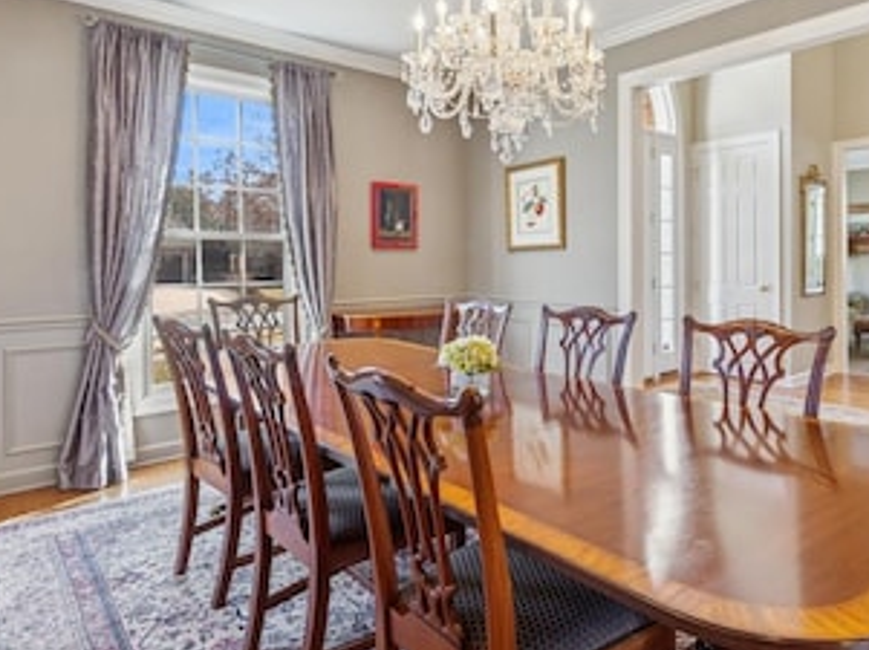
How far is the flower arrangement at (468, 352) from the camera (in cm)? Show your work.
Edge pixels: (438, 355), (500, 355)
Physical size ≈ 19.5 cm
Apparent size = 500 - 438 = 62 px
Focal length ≈ 670 px
Distance = focal length · physical size / apparent size = 670 · 19.5 / 62 = 210.7 cm
